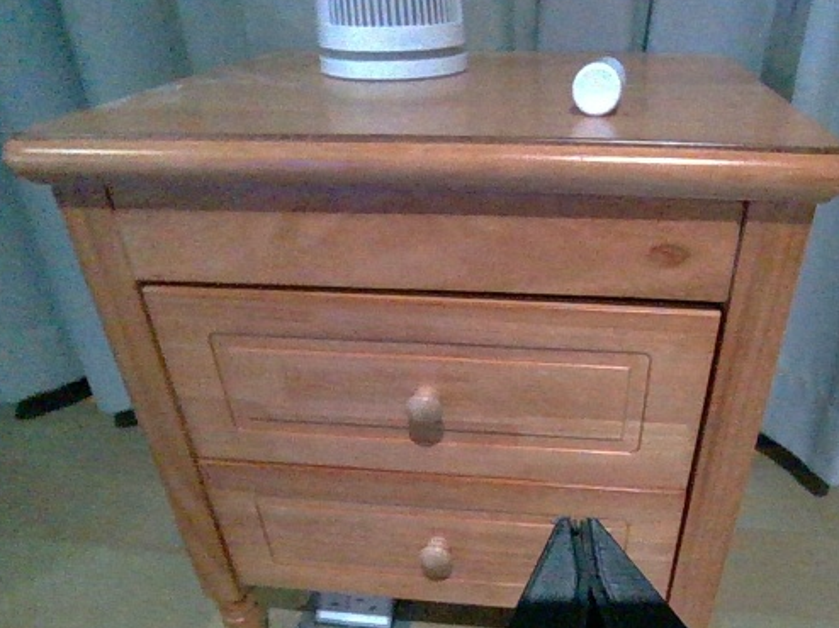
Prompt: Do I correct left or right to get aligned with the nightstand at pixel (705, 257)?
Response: The answer is right.

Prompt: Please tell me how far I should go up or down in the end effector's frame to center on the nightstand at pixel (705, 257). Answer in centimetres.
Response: Go 5.8 centimetres down.

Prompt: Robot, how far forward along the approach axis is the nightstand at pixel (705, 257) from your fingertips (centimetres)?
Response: Something like 30.0 centimetres.

